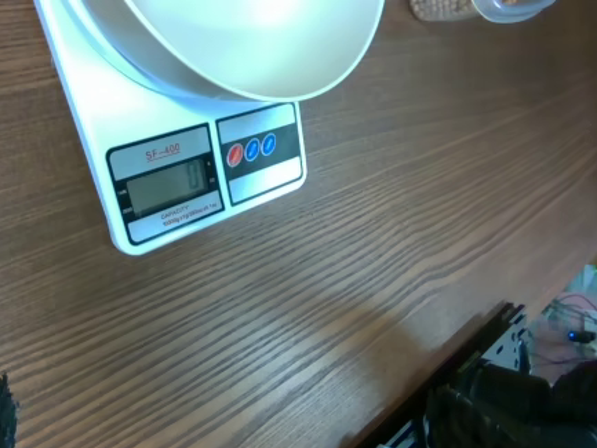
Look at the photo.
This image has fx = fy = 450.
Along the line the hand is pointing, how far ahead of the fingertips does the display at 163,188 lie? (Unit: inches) 6.9
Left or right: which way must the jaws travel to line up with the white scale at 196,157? left
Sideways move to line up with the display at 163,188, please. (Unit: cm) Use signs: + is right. -3.9
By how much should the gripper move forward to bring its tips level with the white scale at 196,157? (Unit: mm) 193
